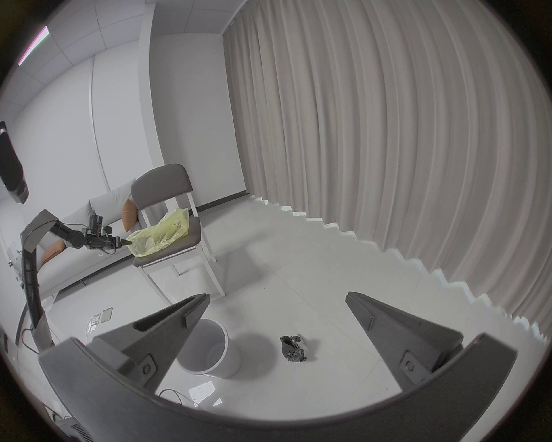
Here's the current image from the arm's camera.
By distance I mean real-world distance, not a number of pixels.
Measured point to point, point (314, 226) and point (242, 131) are 1.8 meters apart.
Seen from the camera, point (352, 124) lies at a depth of 0.9 meters.
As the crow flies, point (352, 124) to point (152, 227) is 1.4 meters.
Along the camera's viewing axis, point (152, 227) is 0.6 meters out.
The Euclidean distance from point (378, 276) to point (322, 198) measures 0.8 meters.
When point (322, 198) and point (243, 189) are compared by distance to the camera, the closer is point (322, 198).
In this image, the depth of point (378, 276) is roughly 0.8 meters.
